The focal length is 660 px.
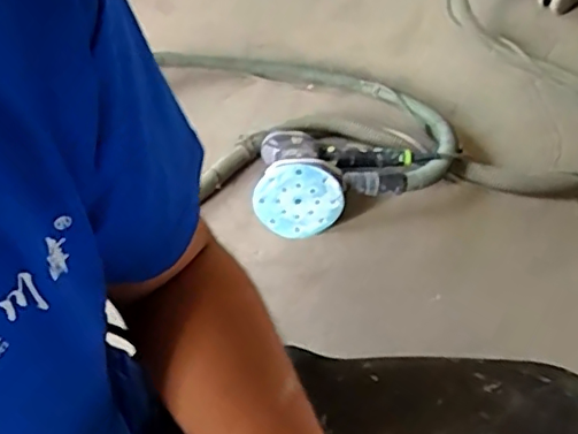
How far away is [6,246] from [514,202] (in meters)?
1.11

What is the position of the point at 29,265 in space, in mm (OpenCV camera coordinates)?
(-99, 18, 249)

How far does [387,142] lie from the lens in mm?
1198

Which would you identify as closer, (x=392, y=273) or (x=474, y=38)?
(x=392, y=273)

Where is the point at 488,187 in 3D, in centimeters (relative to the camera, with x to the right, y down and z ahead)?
(36.8, -5.5, 121.8)

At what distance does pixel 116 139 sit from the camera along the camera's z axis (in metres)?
0.28

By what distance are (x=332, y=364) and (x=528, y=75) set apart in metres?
1.10

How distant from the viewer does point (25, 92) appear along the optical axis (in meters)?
0.22

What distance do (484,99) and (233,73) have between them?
0.55 meters

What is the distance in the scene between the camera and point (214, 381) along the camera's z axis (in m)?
0.36

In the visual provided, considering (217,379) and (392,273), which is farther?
(392,273)

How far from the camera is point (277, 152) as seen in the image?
1.15 m

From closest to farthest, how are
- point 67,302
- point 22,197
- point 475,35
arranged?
point 22,197
point 67,302
point 475,35

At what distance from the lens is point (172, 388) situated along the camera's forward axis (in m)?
0.38

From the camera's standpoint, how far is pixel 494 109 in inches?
56.28

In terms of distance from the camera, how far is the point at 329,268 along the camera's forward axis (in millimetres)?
1142

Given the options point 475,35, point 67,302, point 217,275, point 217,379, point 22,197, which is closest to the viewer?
point 22,197

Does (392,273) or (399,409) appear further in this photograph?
(392,273)

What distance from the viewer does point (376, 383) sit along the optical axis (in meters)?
0.49

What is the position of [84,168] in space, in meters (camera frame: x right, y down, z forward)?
(-0.083, -0.020, 0.264)

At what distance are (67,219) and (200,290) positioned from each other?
13.5 cm

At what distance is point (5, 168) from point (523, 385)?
398mm

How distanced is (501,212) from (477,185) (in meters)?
0.07
